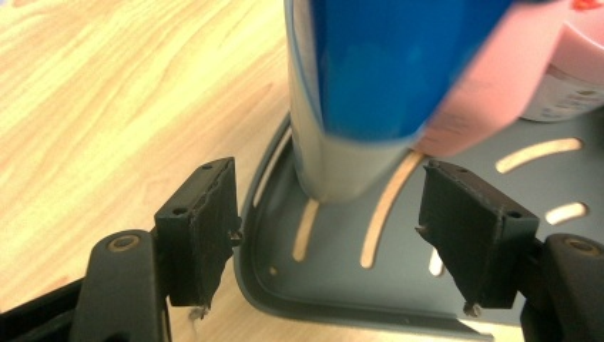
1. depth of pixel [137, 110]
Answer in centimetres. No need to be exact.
21 centimeters.
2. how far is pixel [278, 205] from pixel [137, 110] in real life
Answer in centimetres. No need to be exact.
12 centimeters.
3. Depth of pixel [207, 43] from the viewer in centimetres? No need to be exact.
22 centimeters.
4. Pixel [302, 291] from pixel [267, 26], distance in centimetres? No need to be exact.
18 centimeters.
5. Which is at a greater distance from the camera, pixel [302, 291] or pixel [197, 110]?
Pixel [197, 110].
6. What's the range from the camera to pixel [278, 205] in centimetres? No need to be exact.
19 centimeters.
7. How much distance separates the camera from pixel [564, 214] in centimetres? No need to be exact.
18 centimeters.
